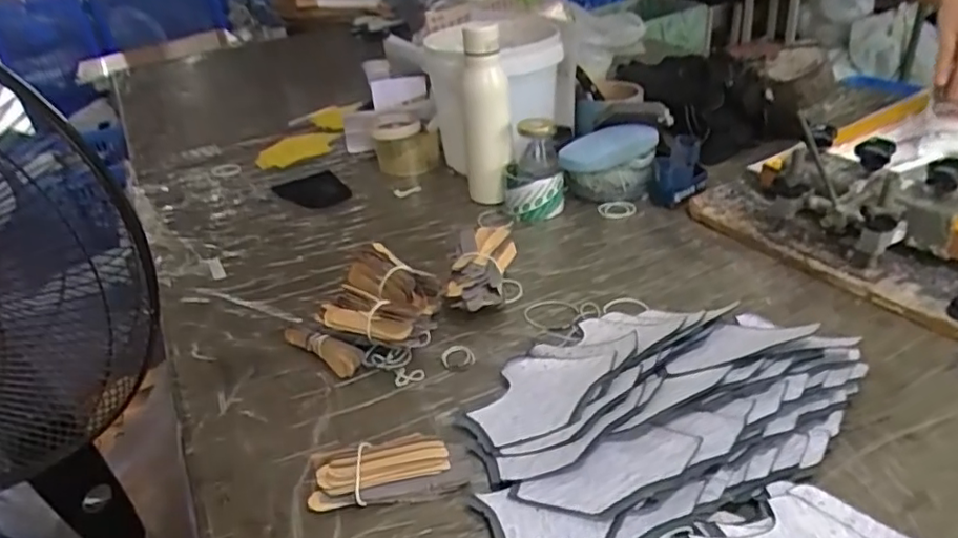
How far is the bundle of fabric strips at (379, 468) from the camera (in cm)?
49.4
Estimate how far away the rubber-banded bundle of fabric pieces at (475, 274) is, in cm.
71.8
